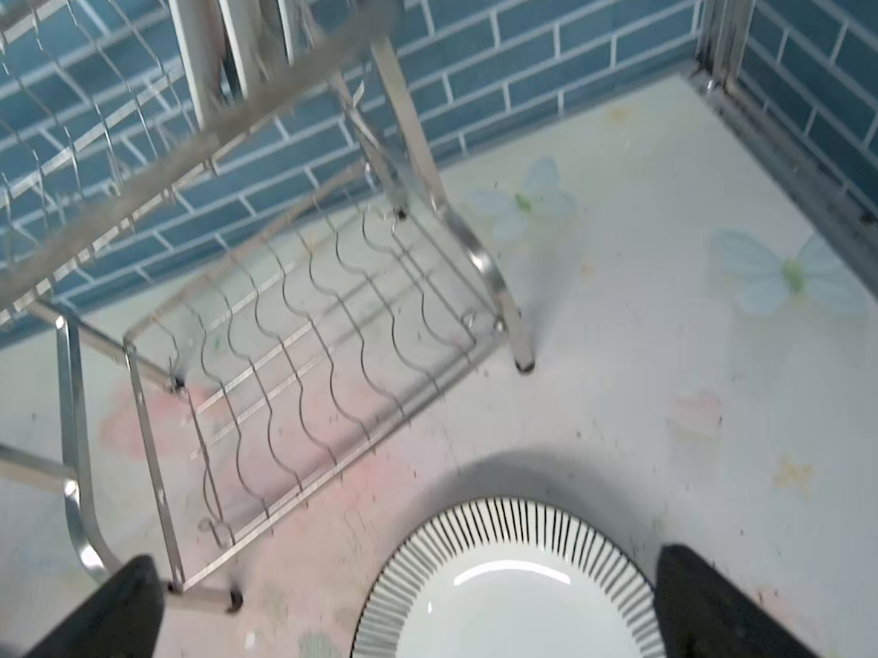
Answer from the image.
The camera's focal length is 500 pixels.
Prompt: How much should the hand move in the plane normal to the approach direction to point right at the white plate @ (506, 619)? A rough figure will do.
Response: right: 0.07m, down: 0.25m

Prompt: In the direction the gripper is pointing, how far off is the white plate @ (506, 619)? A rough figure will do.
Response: about 0.15m

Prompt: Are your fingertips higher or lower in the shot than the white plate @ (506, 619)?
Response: higher

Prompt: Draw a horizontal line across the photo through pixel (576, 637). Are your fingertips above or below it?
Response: above

